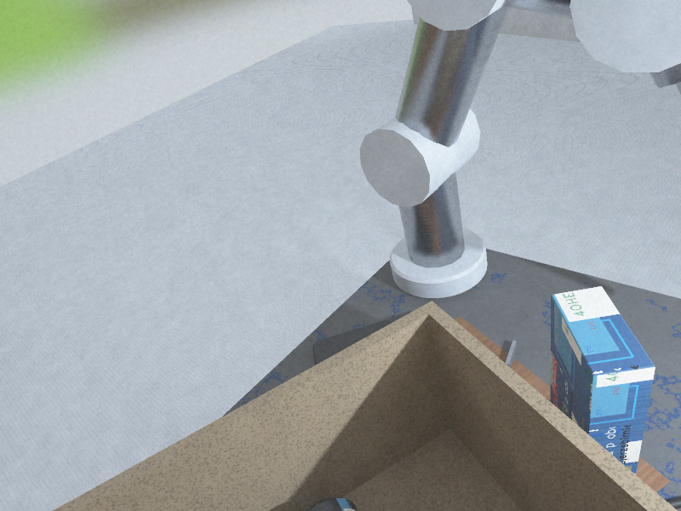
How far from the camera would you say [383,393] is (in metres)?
0.452

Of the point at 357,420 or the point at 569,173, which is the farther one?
the point at 569,173

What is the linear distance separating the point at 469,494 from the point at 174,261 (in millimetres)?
2101

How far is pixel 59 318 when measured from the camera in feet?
7.185

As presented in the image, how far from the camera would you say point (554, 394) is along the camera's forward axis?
46.3cm

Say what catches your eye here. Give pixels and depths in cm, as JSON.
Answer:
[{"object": "box", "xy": [599, 371], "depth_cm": 33.8}]

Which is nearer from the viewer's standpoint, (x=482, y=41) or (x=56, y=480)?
(x=482, y=41)

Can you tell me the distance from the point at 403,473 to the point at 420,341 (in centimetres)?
15.2

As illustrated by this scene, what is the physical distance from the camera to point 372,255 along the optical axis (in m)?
2.014

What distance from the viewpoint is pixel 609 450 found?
1.269 feet

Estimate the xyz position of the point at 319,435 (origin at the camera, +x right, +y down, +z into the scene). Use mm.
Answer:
(-18, 159, 438)

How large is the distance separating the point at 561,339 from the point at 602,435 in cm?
7.6

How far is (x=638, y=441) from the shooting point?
38.0 cm

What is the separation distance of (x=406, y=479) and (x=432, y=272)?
11.28 inches

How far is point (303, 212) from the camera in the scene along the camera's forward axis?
2.442 meters

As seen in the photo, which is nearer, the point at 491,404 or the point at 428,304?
the point at 491,404

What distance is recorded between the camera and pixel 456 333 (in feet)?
1.334

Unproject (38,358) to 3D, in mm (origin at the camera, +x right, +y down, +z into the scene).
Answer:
(-1211, 412, 1991)
